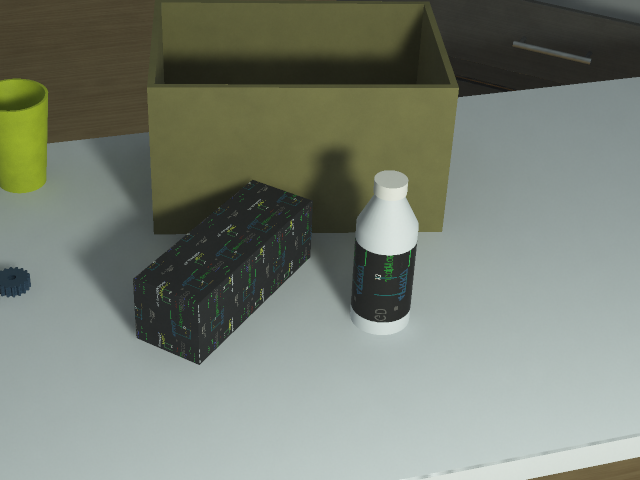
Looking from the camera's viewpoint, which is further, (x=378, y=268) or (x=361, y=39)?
(x=361, y=39)

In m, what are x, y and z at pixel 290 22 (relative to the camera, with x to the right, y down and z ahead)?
(-0.032, -0.239, 1.352)

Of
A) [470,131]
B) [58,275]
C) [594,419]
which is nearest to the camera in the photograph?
[594,419]

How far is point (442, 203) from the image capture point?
1.271 m

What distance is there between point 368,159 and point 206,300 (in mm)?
255

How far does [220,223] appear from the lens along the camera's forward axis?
1166 mm

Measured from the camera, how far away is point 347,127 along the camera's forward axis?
121.1 centimetres

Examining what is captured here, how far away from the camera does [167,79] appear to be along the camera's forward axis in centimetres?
138.1

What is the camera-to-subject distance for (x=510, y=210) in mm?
1330

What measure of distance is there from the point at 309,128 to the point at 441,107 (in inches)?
5.15

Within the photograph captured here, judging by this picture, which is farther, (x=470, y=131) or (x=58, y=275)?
(x=470, y=131)

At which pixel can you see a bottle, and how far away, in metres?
[384,258], 1.098 metres

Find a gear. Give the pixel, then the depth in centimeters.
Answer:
(14, 282), 117.4 centimeters

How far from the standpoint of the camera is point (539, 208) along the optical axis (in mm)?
1336

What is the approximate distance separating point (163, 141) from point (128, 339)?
0.668 ft

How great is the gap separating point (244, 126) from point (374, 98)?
12.9cm

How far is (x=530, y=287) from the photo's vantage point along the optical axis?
1.218 meters

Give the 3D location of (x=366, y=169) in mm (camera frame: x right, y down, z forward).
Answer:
(47, -71, 1240)

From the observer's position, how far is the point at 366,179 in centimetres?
124.7
